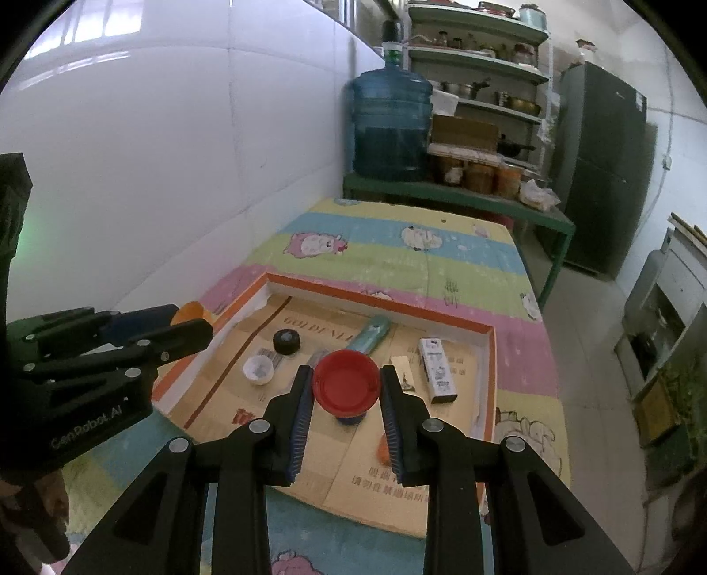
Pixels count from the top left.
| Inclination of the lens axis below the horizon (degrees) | 36 |
